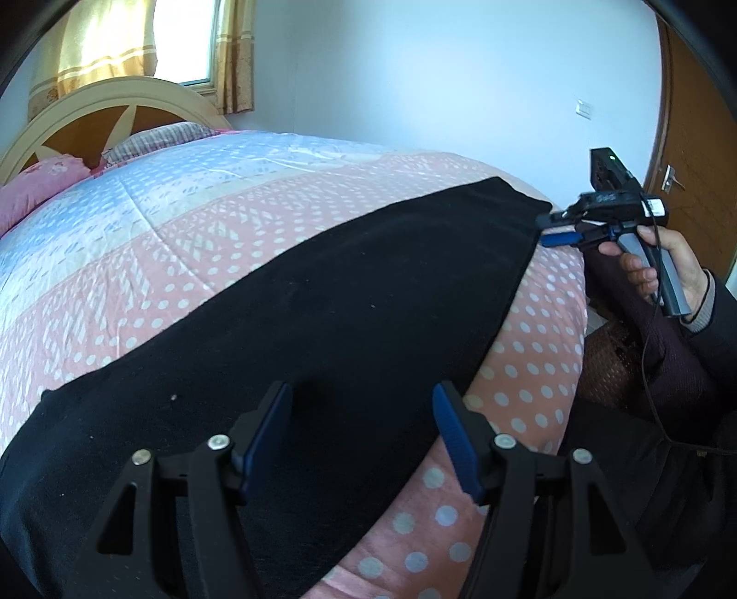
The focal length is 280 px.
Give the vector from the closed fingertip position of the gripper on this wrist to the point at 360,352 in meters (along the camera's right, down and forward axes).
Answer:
(0.001, -0.015, 0.017)

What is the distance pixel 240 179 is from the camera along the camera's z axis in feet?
1.322

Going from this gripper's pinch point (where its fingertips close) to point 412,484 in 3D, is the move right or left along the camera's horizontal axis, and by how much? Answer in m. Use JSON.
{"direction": "right", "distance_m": 0.024}

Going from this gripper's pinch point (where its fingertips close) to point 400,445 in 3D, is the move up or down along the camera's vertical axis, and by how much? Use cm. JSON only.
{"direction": "down", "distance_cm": 2.3}

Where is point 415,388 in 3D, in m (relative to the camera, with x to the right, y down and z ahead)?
(0.028, 0.037, 0.136)

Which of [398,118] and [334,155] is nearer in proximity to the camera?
[334,155]

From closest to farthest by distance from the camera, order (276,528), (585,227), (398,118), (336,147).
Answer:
1. (276,528)
2. (585,227)
3. (336,147)
4. (398,118)

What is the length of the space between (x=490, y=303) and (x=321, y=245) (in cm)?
14.1

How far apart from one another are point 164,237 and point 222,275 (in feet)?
0.434

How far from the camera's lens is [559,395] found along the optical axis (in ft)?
0.480

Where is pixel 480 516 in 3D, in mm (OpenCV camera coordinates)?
(55, 91, 95)

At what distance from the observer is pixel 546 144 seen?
91.1 centimetres

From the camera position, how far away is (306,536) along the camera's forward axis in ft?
0.267

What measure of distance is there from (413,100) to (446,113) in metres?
0.225

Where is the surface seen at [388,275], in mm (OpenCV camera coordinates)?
(21, -28, 200)

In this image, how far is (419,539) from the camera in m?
0.088

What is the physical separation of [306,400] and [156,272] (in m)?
0.195

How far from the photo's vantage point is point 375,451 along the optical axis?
0.363ft

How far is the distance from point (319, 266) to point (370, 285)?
40 millimetres

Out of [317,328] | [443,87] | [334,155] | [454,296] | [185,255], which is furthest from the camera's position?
[443,87]

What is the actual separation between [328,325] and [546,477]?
13.1cm

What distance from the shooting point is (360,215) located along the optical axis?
0.938 feet

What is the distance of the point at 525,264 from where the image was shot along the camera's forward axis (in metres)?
0.251

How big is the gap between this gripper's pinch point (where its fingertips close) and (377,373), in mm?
14

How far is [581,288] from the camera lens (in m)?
0.257

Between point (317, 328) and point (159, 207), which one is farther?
point (159, 207)

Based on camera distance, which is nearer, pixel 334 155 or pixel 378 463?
pixel 378 463
